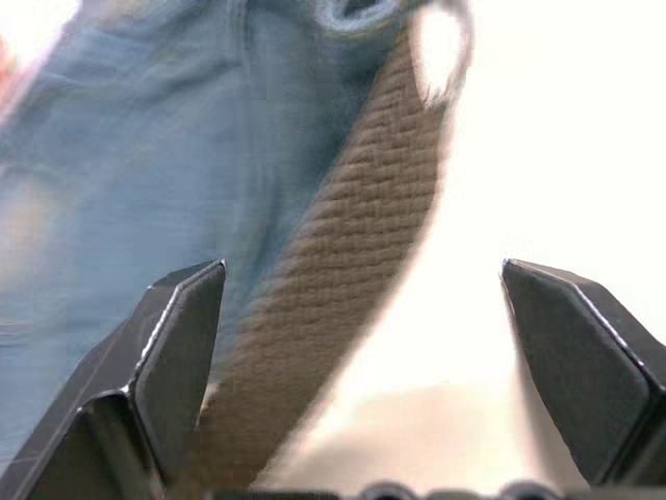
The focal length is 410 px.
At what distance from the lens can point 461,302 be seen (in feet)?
0.338

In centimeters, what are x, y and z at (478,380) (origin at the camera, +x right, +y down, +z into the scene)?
(3.3, 3.1, 9.5)

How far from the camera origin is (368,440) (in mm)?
98

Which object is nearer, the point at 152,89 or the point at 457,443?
the point at 457,443

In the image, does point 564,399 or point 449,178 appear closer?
point 564,399

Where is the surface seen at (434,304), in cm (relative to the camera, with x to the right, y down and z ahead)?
(2.6, 1.5, 10.5)

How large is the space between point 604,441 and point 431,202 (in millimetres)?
60

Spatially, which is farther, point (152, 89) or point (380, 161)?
point (152, 89)

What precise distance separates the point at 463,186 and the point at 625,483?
7.2 centimetres

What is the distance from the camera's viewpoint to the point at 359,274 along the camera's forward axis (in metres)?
0.099

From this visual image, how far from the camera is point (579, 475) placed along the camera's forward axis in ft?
0.241

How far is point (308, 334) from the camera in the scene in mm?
96

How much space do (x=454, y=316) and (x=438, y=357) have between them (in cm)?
1.1

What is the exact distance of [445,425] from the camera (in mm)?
94

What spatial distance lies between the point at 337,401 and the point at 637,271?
0.075 meters

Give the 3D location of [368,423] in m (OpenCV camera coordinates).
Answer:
(0.009, 0.043, 0.100)

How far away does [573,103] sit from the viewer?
0.108 m

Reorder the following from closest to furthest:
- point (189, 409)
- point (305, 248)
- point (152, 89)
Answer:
point (189, 409), point (305, 248), point (152, 89)

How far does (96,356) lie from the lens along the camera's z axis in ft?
0.214

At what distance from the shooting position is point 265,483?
0.303 feet

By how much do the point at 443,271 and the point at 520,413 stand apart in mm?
37

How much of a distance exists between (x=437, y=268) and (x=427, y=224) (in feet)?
0.041

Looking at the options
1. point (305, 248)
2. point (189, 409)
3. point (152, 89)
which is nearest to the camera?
point (189, 409)
